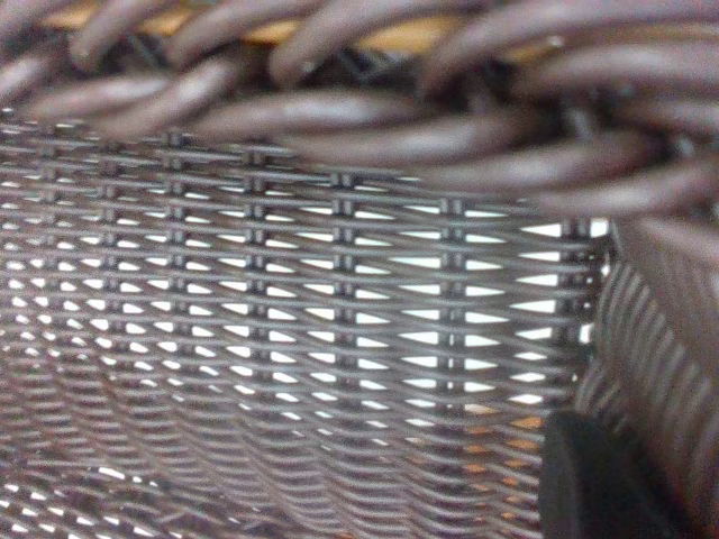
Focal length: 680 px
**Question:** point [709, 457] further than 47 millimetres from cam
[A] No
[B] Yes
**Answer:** [B] Yes

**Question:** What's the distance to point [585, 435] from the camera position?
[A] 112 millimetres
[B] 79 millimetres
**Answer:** [A] 112 millimetres

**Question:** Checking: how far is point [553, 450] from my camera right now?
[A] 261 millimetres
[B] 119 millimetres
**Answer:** [B] 119 millimetres

